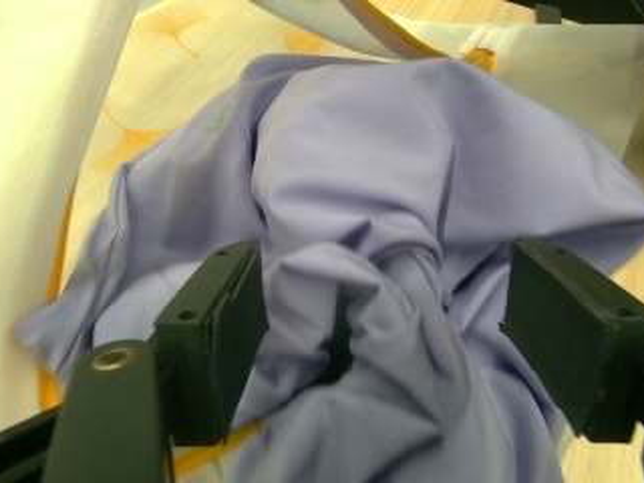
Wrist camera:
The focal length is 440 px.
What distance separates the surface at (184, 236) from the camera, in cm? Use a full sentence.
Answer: The distance from the camera to the surface at (184, 236) is 14.4 cm.
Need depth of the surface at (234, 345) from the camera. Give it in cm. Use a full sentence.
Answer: The surface at (234, 345) lies at roughly 7.6 cm from the camera.
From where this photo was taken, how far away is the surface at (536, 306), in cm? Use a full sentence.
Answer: The distance from the camera to the surface at (536, 306) is 8.3 cm.
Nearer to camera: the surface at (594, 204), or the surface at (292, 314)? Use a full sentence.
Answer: In the comparison between the surface at (594, 204) and the surface at (292, 314), the closer to the camera is the surface at (292, 314).
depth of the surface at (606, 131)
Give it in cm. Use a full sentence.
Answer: From where the picture was taken, the surface at (606, 131) is about 24.0 cm away.
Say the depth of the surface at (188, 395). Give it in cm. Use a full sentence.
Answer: Seen from the camera, the surface at (188, 395) lies at a depth of 6.7 cm.
